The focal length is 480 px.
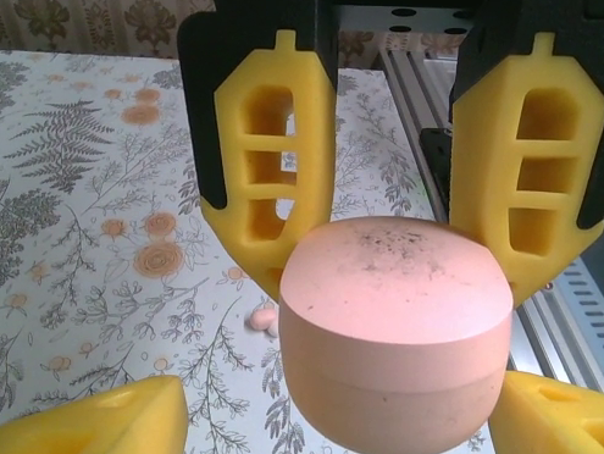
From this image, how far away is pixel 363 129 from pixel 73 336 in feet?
1.21

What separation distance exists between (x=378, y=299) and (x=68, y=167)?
1.544 feet

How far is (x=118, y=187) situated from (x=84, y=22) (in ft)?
1.11

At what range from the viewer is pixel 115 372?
1.093ft

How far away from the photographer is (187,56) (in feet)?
0.29

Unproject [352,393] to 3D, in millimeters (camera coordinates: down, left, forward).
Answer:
(25, -8, 71)

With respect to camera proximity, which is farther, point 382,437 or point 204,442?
point 204,442

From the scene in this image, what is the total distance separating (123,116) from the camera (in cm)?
54.1

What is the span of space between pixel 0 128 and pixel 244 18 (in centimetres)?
52.4

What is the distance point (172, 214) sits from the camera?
0.44 m

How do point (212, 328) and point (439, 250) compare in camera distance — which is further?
point (212, 328)

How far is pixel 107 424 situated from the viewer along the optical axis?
2.85 inches

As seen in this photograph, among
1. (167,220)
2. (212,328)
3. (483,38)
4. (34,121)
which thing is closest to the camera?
(483,38)

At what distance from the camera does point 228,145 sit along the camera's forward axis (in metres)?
0.10

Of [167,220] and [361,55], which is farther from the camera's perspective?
[361,55]

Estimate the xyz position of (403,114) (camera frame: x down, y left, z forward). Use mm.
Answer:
(-141, -127, 588)

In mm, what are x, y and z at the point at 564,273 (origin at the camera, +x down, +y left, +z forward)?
(43, -242, 424)

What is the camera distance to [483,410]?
0.08m

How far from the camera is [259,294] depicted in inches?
15.17

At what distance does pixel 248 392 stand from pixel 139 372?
0.08m

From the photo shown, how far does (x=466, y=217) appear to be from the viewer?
0.330ft

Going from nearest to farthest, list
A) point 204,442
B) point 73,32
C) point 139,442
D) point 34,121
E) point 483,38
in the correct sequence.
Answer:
1. point 139,442
2. point 483,38
3. point 204,442
4. point 34,121
5. point 73,32

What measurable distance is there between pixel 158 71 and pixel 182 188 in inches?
9.05
